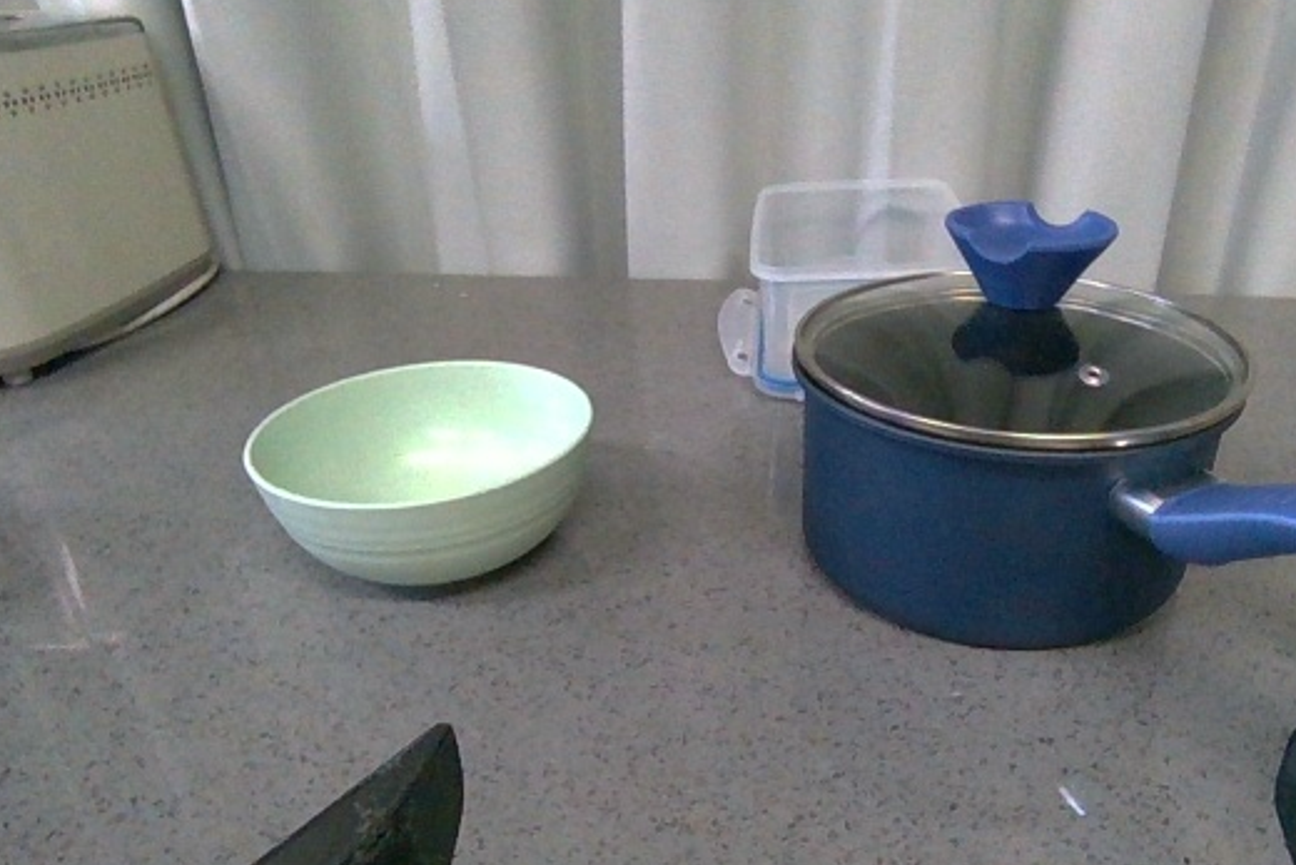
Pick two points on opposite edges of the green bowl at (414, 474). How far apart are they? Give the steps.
Real size ≈ 12.3 cm
Edges: (250, 473), (581, 473)
Size in pixels = 581 − 250 = 331 px
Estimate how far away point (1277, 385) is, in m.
0.578
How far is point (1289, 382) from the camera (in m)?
0.581
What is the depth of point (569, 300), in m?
0.701
